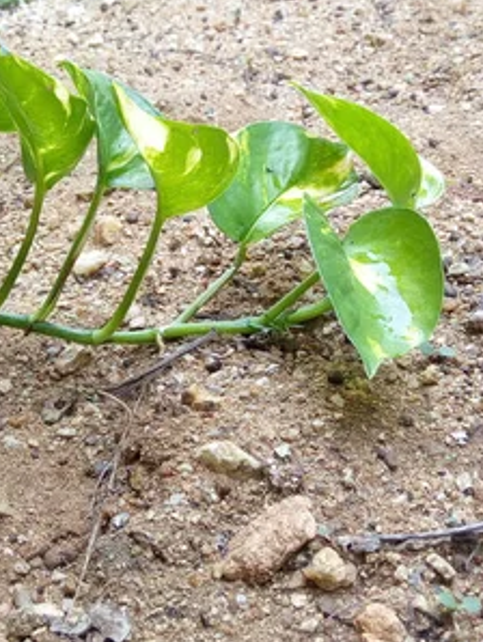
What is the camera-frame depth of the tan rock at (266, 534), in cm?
31.9
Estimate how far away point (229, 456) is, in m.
0.343
